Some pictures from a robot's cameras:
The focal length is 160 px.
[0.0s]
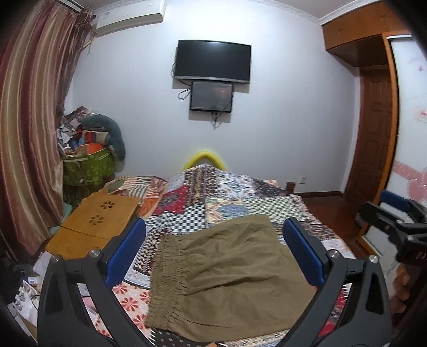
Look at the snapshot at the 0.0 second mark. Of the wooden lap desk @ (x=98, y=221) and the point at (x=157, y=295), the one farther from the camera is the wooden lap desk @ (x=98, y=221).
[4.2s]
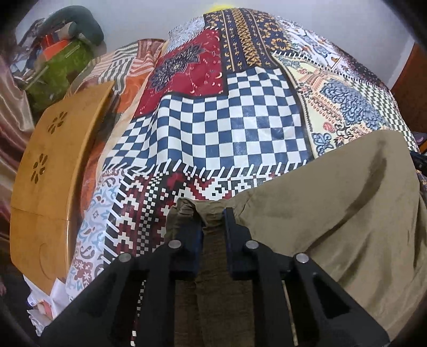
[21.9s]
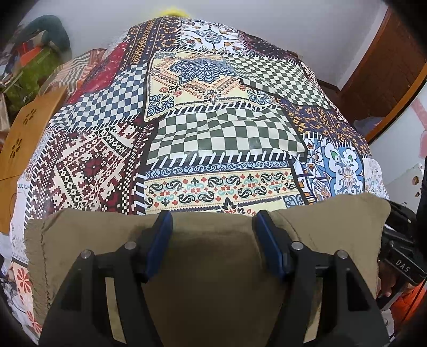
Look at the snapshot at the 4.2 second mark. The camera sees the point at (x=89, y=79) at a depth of 37.7 cm.
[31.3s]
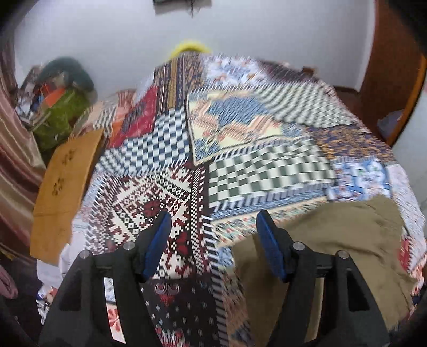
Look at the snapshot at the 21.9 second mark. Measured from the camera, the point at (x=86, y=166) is 20.2 cm away.
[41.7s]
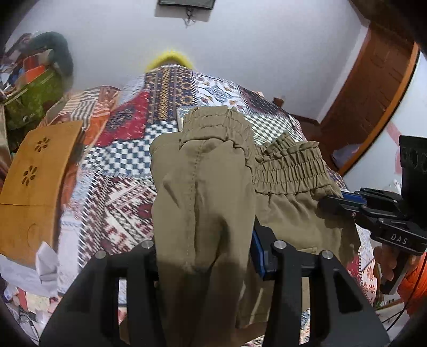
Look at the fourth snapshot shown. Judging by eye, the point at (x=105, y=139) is 56.5 cm from the camera.
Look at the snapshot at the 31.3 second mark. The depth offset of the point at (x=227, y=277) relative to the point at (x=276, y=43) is -88.1 cm.
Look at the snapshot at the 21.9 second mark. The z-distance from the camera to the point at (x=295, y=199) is 16.5 cm.
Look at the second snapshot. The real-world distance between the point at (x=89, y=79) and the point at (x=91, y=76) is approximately 2.7 cm.
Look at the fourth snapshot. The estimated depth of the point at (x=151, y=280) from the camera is 18.6 cm.
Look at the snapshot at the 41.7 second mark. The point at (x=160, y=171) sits 10.4 cm from the camera.
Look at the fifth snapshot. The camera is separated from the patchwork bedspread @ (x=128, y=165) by 34.4 cm.
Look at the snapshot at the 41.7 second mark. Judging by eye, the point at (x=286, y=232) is 12.7 cm from the camera.
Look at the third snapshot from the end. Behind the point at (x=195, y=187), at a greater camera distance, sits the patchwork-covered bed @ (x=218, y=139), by 2.7 cm.
